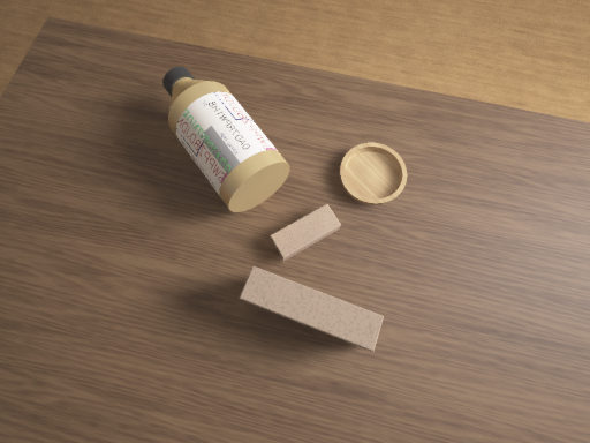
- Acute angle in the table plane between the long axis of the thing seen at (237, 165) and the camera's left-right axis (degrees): 53
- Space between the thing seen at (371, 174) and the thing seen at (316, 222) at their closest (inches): 1.0
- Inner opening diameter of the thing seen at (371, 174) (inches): 2.3
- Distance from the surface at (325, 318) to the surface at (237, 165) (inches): 5.5
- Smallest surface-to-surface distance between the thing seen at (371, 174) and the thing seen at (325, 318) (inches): 4.0
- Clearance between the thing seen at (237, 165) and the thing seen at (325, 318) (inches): 2.3
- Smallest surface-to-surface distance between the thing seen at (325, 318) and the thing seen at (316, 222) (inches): 0.8
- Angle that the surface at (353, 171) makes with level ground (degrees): 1
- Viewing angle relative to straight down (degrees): 17
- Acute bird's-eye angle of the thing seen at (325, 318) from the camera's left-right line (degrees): 21
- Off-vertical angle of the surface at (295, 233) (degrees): 90
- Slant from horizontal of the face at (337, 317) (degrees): 0
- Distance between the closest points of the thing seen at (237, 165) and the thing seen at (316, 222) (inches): 1.4
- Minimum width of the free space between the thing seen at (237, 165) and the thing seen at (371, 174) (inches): 2.1
